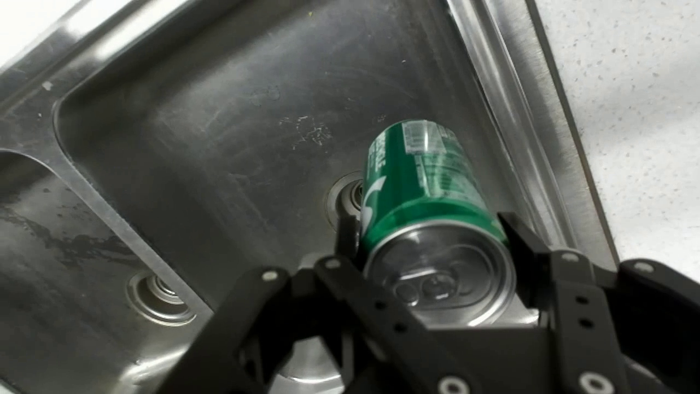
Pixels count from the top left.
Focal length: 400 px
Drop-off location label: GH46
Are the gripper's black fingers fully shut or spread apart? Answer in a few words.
Spread apart, around a can

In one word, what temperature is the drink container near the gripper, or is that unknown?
Unknown

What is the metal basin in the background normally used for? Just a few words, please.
Washing dishes or hands

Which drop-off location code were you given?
The drop-off location code is GH46.

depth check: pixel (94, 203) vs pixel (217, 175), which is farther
Pixel (217, 175)

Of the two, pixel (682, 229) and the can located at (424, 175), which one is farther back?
Pixel (682, 229)

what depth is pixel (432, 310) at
0.146 m

